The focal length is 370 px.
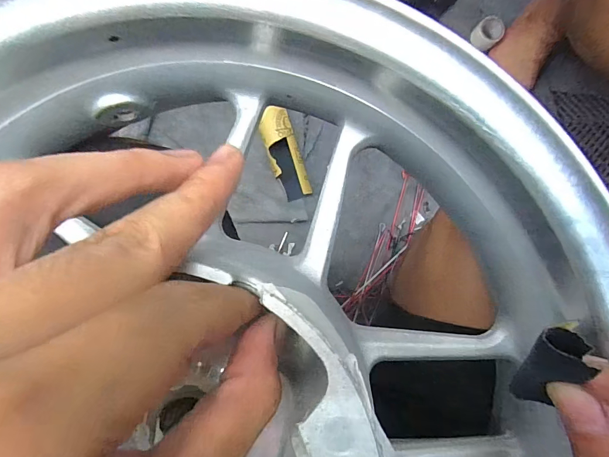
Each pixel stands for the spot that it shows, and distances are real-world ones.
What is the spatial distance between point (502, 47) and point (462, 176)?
0.708 meters

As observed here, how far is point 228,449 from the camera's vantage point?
93mm

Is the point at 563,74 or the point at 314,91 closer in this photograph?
the point at 314,91

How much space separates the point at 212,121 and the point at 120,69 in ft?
1.907

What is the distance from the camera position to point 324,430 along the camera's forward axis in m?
0.108

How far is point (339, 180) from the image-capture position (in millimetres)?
176

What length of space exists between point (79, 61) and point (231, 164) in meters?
0.091

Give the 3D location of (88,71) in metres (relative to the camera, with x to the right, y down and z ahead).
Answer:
(-0.094, -0.068, 0.164)

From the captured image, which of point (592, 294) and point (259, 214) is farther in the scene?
point (259, 214)

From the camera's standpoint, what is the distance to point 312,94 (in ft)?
0.563

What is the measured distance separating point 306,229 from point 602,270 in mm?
576

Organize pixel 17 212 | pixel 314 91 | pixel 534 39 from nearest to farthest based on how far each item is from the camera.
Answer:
pixel 17 212, pixel 314 91, pixel 534 39

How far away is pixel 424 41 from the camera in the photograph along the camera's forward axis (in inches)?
5.22

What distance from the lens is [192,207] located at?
106mm

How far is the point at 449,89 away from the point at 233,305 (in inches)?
4.20

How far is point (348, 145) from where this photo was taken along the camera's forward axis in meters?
0.177

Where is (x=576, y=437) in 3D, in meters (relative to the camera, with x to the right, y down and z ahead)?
(0.091, 0.070, 0.121)

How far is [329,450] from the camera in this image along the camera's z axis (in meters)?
0.108

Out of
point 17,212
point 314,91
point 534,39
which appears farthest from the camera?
point 534,39

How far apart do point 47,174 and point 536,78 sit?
2.800 feet

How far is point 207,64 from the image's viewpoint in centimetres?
16.8

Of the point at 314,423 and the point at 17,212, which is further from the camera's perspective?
the point at 314,423

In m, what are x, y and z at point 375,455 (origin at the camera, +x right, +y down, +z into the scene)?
(0.021, 0.067, 0.108)
